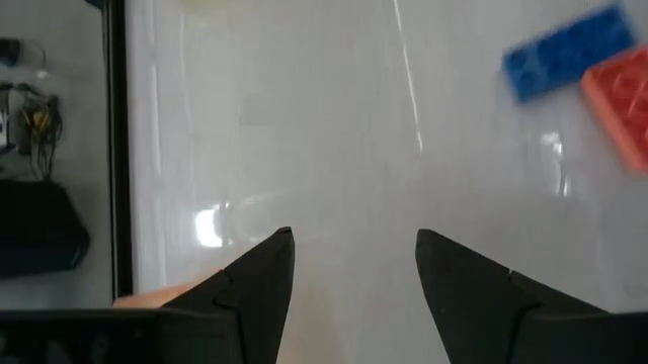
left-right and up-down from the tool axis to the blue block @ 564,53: 5.4 inches to the right and 2.5 inches up
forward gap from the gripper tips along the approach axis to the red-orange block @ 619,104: 3.7 inches
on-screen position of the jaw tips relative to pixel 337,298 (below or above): above
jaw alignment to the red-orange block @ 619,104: 6.2 inches to the right and 1.4 inches up
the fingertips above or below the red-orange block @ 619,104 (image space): below
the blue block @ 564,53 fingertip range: 7.6 inches
